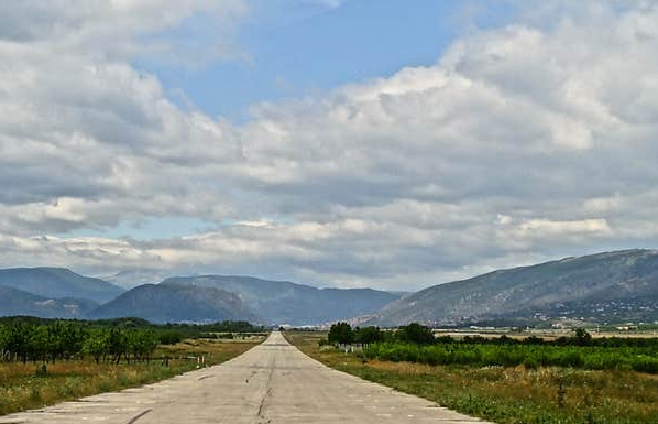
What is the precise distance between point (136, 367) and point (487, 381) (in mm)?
31943

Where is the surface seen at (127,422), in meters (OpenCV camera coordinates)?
(-6.09, 6.34, 26.56)

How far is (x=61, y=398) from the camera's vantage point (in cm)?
3766

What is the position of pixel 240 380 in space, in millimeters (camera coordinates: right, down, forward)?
(-6121, 11638, 61218)

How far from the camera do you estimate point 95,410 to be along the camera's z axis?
31718 millimetres

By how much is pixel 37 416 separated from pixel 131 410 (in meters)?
4.30

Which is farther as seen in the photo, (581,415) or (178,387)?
(178,387)

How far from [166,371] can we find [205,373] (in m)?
4.29

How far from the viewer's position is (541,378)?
2601 inches

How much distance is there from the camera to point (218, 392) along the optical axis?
45.7 metres

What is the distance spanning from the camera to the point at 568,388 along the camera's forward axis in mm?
56545

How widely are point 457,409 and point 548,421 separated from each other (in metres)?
8.29

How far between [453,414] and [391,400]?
8.74m

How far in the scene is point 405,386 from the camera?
177ft

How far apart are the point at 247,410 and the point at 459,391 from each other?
17494mm

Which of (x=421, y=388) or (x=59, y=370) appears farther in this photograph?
(x=59, y=370)

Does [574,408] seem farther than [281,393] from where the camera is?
No

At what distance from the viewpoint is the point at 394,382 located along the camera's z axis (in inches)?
2304

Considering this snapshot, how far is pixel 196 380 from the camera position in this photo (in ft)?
198

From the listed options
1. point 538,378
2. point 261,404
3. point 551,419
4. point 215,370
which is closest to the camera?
point 551,419

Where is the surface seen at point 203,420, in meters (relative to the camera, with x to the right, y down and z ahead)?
(-4.02, 6.64, 28.20)

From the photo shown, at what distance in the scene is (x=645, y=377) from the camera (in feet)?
263

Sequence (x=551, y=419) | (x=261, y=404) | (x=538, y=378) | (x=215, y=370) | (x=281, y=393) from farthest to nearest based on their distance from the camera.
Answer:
(x=215, y=370) > (x=538, y=378) > (x=281, y=393) > (x=261, y=404) > (x=551, y=419)
